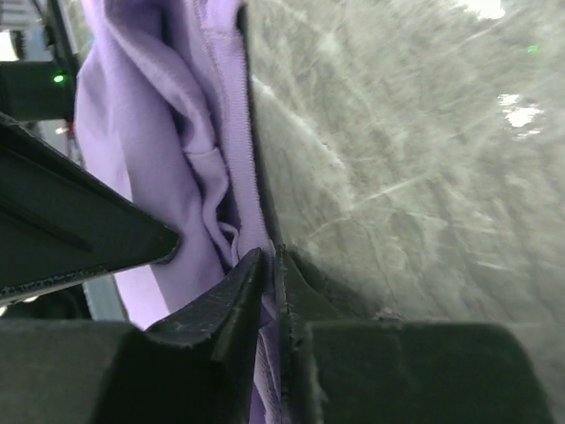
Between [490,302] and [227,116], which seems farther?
[227,116]

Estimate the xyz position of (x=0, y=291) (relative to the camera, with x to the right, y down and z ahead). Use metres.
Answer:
(-0.093, 0.026, 0.122)

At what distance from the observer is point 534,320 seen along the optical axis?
7.9 cm

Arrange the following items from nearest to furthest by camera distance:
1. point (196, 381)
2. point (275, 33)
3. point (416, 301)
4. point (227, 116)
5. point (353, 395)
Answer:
point (353, 395) → point (196, 381) → point (416, 301) → point (275, 33) → point (227, 116)

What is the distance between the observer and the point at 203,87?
0.160 meters

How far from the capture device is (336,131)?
0.114 metres

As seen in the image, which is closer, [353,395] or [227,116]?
[353,395]

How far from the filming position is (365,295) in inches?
4.70

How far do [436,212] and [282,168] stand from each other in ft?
0.207

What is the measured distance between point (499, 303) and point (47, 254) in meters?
0.141

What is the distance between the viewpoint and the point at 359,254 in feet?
0.385

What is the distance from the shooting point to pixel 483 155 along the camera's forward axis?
8.1 cm

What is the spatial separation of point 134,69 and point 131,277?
14.7cm

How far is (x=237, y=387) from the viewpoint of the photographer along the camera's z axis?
9.3cm

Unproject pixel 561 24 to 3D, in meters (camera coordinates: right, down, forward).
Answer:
(0.049, -0.033, 0.065)

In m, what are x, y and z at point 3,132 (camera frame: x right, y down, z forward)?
(-0.095, -0.027, 0.126)

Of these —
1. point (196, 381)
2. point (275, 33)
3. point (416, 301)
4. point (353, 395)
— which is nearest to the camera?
point (353, 395)

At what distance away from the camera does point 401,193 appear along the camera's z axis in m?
0.100

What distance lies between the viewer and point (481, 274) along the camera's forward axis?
0.086 meters

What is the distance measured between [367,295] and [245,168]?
0.226 feet

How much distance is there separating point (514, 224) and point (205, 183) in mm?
120

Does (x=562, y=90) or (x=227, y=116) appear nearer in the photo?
(x=562, y=90)
